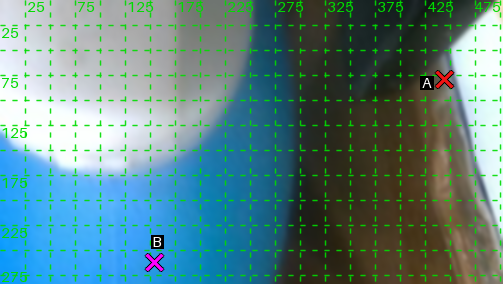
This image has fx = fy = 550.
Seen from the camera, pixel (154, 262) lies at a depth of 6.8 cm.
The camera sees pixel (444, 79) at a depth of 8.4 cm.
